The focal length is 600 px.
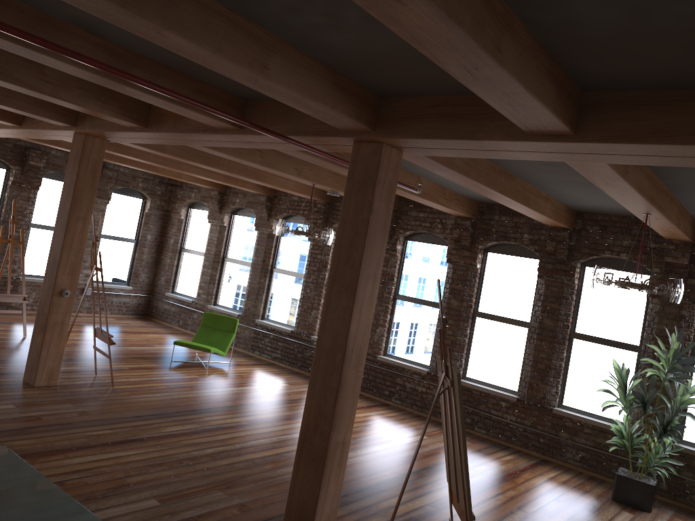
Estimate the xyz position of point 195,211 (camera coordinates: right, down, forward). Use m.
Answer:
(-3.47, -0.49, 13.68)

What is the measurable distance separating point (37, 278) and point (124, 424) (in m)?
6.75

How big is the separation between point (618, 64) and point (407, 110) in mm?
1566

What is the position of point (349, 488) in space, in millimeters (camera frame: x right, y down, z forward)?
(16, 2458, 5768)

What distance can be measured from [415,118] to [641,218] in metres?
3.28

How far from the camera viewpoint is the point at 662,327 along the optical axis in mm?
7506

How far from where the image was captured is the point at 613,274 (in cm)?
559

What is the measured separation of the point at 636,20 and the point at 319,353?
10.2 feet

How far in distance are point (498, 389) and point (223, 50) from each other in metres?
7.03

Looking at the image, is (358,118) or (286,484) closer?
(358,118)

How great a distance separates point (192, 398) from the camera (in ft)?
25.9

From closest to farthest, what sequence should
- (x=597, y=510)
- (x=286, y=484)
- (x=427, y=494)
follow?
(x=286, y=484)
(x=427, y=494)
(x=597, y=510)

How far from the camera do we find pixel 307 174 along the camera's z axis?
8.27 metres

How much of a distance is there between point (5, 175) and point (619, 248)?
1063 centimetres

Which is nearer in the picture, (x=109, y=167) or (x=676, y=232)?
(x=676, y=232)

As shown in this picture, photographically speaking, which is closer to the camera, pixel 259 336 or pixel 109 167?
pixel 259 336

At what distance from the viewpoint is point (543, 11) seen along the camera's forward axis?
8.72 feet

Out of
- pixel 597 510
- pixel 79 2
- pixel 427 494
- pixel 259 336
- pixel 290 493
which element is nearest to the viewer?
pixel 79 2

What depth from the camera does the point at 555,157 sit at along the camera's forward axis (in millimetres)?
4033

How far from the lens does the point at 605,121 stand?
3465 millimetres

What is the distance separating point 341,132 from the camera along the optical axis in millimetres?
4655

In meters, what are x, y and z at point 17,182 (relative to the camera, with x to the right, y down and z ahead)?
(-6.21, -0.94, 11.30)

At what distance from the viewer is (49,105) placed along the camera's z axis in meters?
6.89
